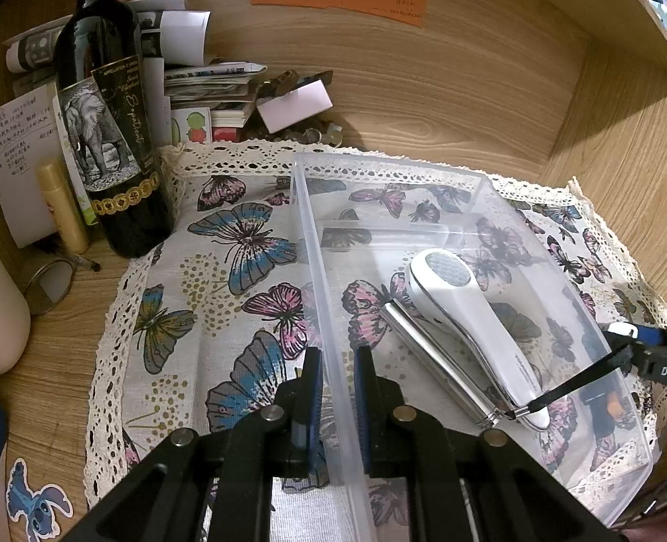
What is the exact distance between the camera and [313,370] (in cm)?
9.8

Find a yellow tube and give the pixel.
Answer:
(61, 202)

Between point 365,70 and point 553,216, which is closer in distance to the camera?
point 365,70

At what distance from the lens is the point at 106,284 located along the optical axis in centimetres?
19.5

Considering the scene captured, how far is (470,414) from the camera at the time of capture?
0.148 m

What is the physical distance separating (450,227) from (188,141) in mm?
260

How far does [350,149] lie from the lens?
0.941ft

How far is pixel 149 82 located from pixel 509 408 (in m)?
0.349

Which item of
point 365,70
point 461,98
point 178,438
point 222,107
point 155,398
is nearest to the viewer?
point 178,438

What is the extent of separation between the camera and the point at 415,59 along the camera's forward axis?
0.301 m

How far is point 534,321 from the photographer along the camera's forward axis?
0.699ft

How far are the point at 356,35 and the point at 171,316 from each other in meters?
0.356

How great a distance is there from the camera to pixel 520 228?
0.187m

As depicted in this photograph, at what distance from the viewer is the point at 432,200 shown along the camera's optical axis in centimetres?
23.6

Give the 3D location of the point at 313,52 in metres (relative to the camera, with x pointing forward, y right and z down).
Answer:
(0.283, -0.026, -0.263)

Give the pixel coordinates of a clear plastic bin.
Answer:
[504,232]

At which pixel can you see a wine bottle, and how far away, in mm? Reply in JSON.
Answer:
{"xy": [109, 130], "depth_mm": 140}

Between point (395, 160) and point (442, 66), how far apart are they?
0.244 metres

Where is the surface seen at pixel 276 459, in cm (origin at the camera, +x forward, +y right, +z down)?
(6.3, -1.5, 4.8)

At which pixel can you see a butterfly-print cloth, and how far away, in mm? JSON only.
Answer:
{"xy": [224, 279], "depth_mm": 202}

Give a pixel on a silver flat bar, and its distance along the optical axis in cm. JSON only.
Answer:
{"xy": [436, 355], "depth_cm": 16.4}

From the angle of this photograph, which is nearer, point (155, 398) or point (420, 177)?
point (155, 398)
